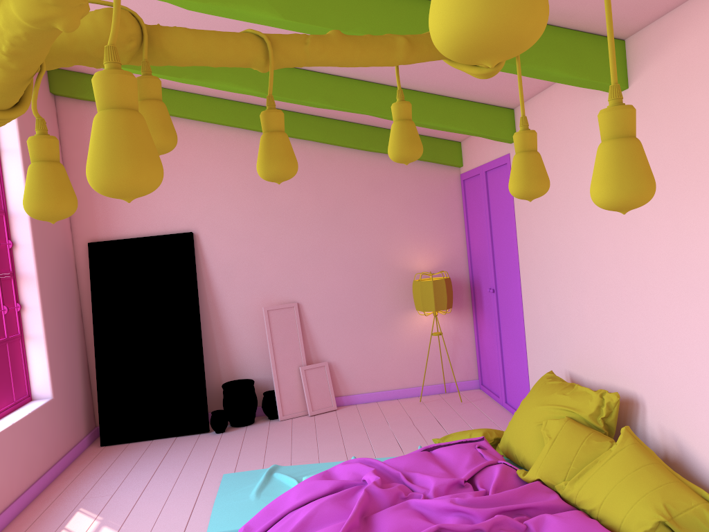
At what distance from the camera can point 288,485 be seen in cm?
498

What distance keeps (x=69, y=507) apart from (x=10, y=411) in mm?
1107

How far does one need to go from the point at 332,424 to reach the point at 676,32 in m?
4.83

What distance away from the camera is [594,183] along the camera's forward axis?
3.36 ft

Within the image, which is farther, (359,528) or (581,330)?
(581,330)

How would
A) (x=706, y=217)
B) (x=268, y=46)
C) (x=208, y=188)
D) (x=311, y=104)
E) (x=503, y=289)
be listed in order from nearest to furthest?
(x=268, y=46), (x=706, y=217), (x=311, y=104), (x=503, y=289), (x=208, y=188)

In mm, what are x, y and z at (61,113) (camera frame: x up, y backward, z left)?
(1762, -6803, 3249)

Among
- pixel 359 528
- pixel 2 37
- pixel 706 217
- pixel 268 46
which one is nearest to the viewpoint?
pixel 2 37

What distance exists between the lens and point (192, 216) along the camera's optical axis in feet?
22.9

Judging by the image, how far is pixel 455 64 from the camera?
5.84 ft

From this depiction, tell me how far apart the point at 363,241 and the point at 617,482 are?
4404 millimetres

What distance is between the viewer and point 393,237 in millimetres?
7220

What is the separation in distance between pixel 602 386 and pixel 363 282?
3.41 meters

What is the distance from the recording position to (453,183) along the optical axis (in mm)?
7260

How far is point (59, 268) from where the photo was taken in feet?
21.1

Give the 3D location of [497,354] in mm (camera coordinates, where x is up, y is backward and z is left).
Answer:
(-868, -6562, -1528)

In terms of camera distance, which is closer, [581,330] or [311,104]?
[581,330]

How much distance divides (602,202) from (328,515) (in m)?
2.98

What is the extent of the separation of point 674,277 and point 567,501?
1.39 meters

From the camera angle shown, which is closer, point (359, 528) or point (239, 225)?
point (359, 528)

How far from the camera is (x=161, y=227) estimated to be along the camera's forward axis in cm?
696

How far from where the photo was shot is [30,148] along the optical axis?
1.23 metres

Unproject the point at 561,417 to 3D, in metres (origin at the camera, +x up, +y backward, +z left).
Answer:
(-0.94, -4.01, -1.35)
